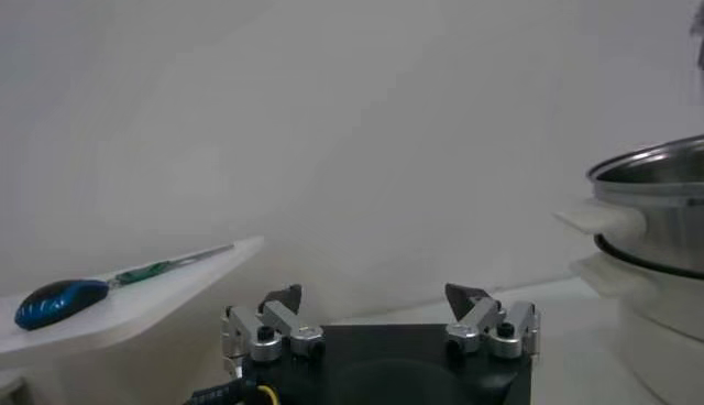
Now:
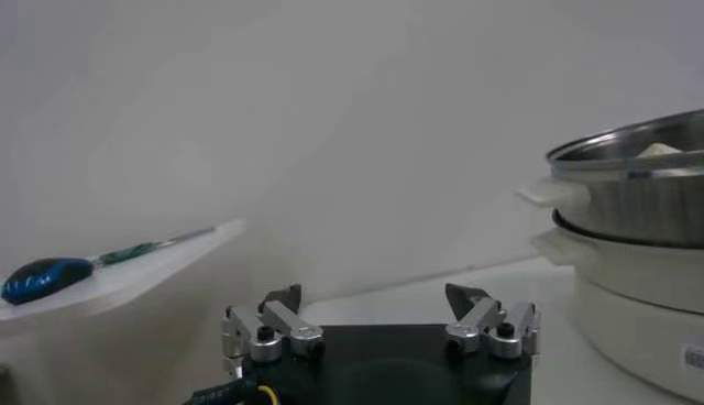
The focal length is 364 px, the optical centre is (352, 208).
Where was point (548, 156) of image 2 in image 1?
[590, 174]
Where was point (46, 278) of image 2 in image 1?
[61, 302]
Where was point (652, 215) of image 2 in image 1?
out of view
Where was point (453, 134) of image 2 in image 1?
[478, 149]
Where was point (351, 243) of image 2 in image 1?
[371, 261]
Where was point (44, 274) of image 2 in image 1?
[58, 298]
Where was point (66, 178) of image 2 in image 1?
[86, 194]
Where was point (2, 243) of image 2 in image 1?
[23, 258]
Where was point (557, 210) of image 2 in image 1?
[601, 235]
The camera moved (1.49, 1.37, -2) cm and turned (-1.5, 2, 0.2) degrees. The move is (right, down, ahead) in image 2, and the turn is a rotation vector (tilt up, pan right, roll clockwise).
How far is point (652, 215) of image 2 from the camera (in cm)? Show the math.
In image 1: out of view, so can't triangulate
Depth by eye ≈ 27.6 cm
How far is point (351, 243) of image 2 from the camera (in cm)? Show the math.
In image 1: (371, 261)
Lens distortion: small
Without the rotation = (371, 261) rotated by (1.5, -2, -0.2) degrees = (358, 251)
Parallax in y = 251 − 243 = 8 px, too small to triangulate
Depth by eye ≈ 71.8 cm
